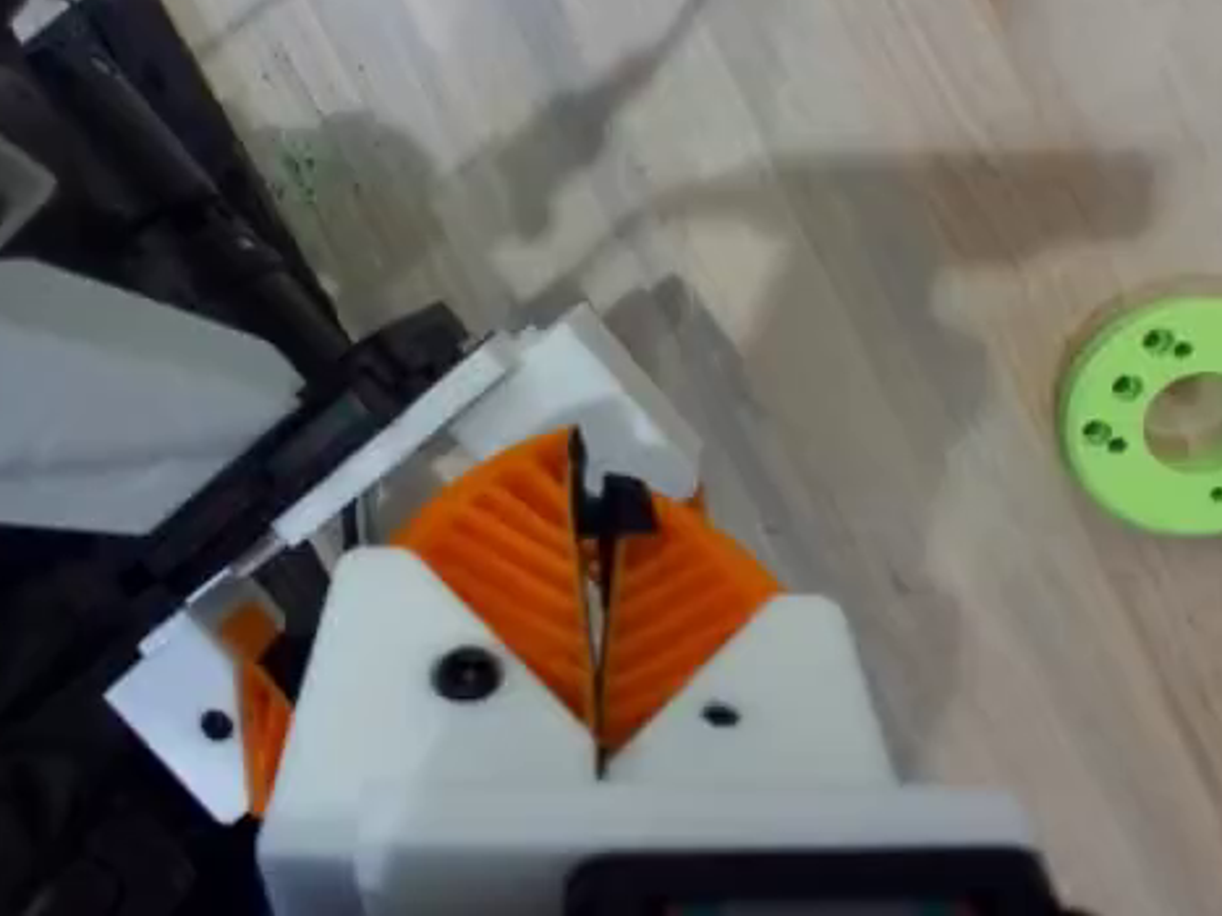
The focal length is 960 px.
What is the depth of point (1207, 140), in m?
0.34
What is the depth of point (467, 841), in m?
0.10
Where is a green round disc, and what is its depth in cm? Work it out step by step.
Position in the image: (1186, 344)
Edges: (1198, 299), (1198, 532)
Apparent size = 532 − 299 = 233 px
Actual size ≈ 8.6 cm
Depth = focal length × actual size ÷ apparent size = 960 × 8.6 ÷ 233 = 35.4 cm
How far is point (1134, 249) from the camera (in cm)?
35.1
